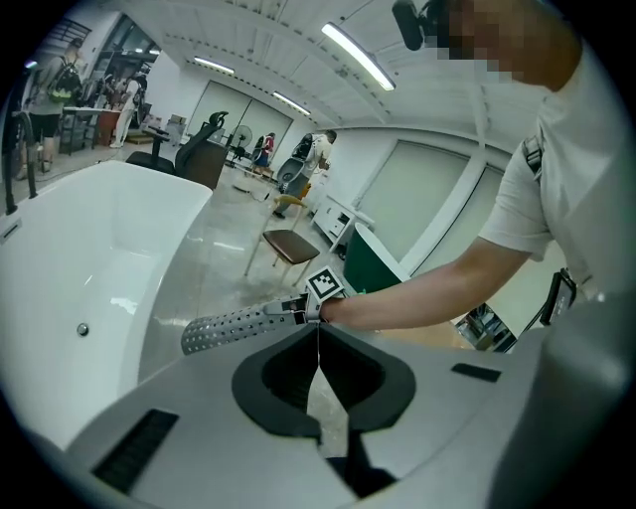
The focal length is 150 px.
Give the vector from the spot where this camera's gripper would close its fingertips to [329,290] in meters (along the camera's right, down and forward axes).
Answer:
(0.018, 0.028, 0.200)

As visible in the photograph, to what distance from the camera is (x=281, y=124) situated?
14.163ft

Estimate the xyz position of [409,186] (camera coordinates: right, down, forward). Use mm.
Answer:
(1602, -1139, 2235)

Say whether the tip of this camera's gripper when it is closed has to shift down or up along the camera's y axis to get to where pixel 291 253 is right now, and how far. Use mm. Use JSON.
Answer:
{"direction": "up", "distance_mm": 48}

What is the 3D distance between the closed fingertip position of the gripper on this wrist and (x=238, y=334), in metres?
0.317

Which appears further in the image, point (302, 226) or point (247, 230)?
point (302, 226)

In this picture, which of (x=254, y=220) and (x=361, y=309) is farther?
(x=254, y=220)

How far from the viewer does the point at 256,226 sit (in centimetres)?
191.2

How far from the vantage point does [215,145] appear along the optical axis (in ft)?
4.251

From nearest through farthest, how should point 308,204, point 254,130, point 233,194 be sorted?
point 233,194 < point 308,204 < point 254,130

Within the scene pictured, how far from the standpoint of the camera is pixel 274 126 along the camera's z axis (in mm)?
4294

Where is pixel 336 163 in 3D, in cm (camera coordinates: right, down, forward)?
(52.4, -242.2, 373.3)

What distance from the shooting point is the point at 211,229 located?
53.00 inches

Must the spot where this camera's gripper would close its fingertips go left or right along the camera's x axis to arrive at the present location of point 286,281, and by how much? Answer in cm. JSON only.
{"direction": "left", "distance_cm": 28.9}

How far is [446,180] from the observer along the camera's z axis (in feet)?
5.756

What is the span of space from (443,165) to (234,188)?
3793 mm

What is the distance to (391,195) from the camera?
2.503 m

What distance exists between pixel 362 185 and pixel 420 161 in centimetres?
122.7

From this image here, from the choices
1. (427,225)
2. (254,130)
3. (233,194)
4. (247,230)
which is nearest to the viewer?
(247,230)

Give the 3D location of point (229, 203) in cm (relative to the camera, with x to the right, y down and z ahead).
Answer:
(-132.6, -73.8, 201.7)

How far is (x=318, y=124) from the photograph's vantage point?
4.579m

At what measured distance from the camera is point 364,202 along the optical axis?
295.3 centimetres

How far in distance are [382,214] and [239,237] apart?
2357mm

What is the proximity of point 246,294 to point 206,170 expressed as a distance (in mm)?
1545

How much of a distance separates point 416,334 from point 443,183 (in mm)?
2306

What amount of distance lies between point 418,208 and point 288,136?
499.3cm

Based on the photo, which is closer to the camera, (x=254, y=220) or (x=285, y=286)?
(x=285, y=286)
